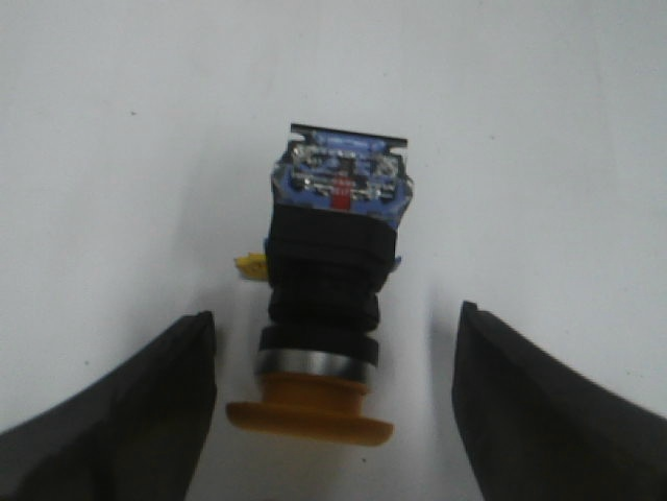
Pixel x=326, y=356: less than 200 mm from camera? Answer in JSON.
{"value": true}
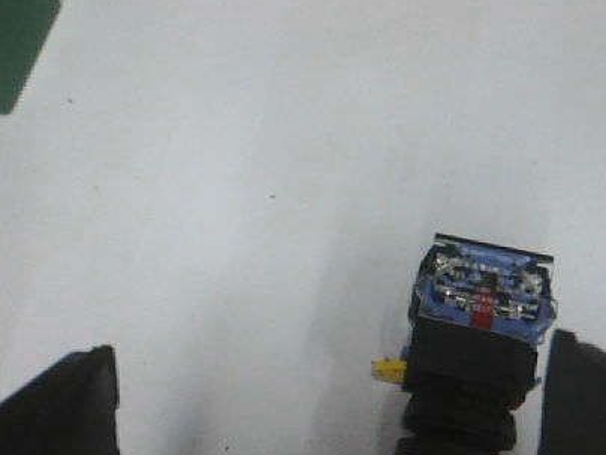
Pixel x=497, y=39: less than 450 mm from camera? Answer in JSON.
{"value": true}
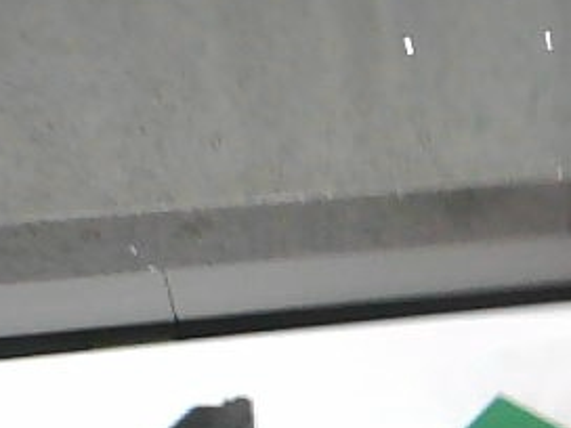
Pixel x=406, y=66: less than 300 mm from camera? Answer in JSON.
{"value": false}
